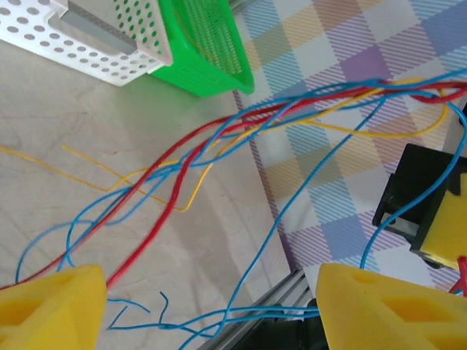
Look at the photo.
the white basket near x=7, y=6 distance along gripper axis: 20.8 centimeters.
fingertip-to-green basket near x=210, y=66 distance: 38.4 centimeters.
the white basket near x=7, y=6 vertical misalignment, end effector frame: 7.6 centimeters up.
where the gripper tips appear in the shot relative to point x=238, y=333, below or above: Above.
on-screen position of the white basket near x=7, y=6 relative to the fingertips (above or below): Above.
